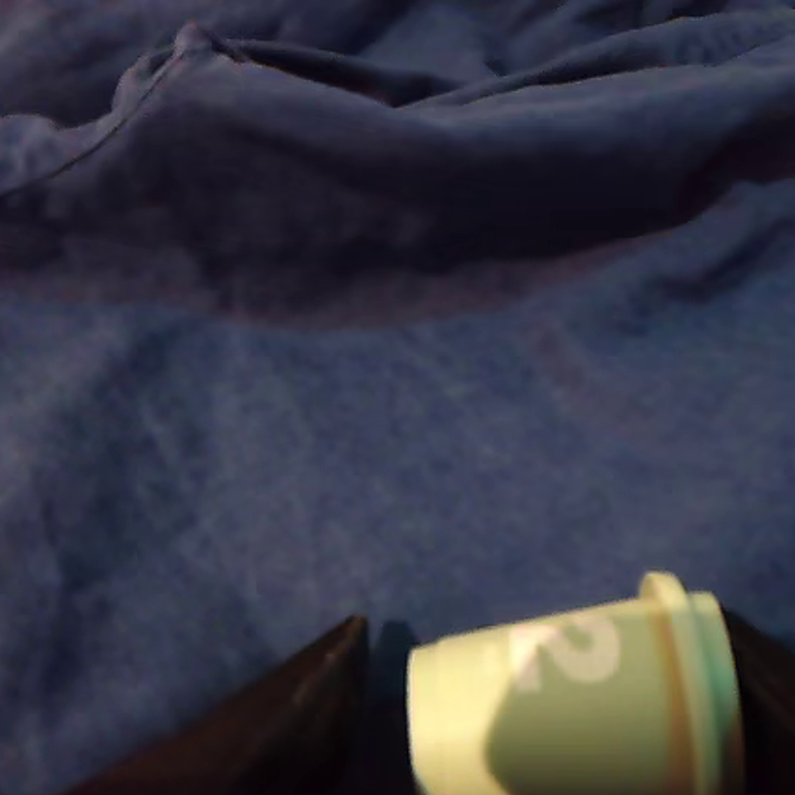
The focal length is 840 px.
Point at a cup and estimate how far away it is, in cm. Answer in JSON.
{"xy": [591, 716], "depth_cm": 10.6}
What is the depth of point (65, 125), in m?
0.177
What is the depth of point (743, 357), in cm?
19.4
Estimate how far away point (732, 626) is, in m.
0.119
